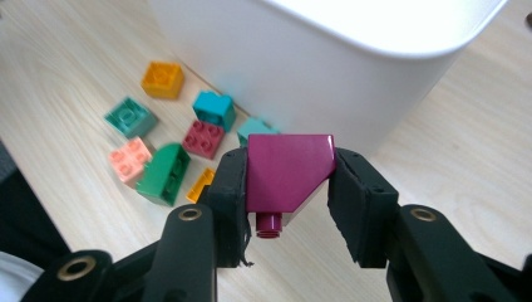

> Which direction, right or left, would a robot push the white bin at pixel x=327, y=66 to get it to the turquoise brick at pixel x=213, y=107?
Left
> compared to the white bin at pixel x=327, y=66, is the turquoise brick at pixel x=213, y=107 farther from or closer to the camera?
Farther
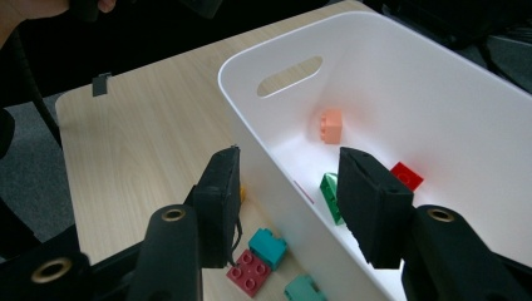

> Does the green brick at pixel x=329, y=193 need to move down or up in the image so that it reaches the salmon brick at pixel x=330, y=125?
Up
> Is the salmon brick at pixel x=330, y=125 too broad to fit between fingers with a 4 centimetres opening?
No
